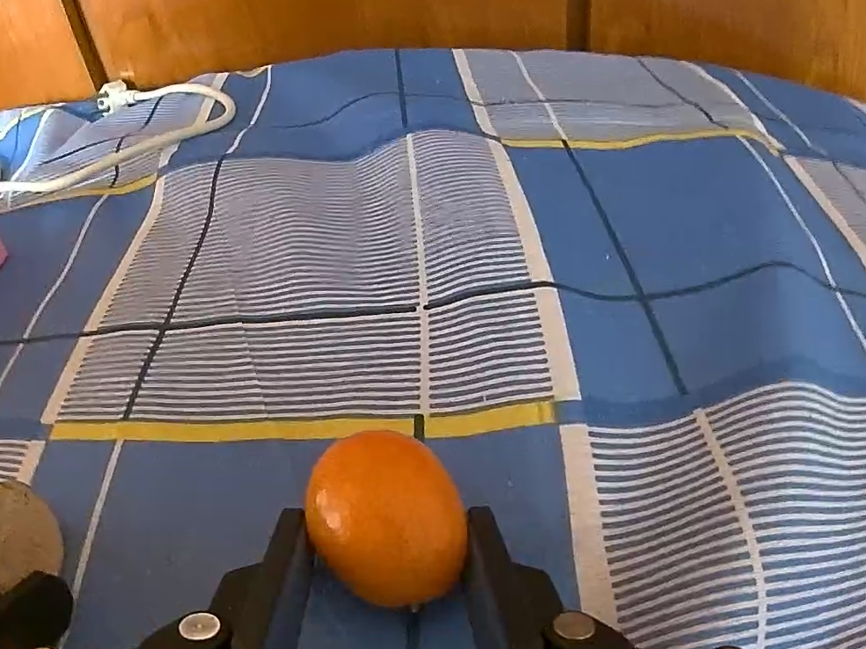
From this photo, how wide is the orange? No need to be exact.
Approximately 3 cm
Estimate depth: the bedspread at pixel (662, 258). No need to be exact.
Approximately 17 cm
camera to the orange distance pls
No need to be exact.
Approximately 10 cm
